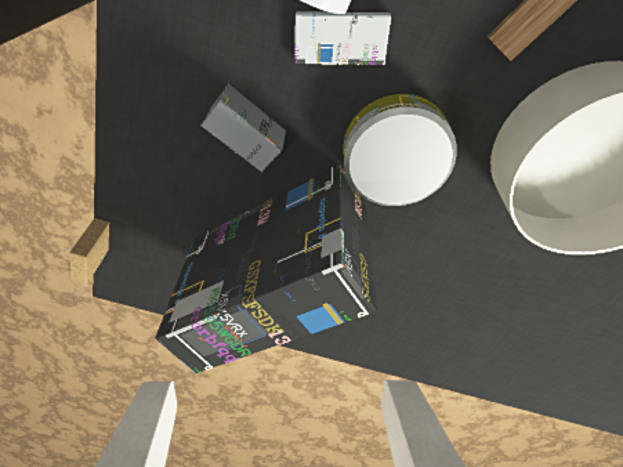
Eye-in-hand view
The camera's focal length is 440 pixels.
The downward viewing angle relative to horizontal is 53 deg.
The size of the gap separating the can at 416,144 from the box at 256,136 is 4.9cm.
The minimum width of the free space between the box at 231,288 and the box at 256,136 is 4.2cm.
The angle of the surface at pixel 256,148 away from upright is 90 deg.
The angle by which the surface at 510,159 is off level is 90 deg.
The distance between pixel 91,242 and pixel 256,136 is 20.1cm.
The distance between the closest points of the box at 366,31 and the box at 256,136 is 4.8cm.
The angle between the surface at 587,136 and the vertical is 90 deg.
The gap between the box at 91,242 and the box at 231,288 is 8.8cm.
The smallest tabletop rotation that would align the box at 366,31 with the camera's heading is 90 deg.
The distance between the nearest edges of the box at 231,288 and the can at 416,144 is 0.6cm.
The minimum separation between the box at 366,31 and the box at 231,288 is 8.6cm.
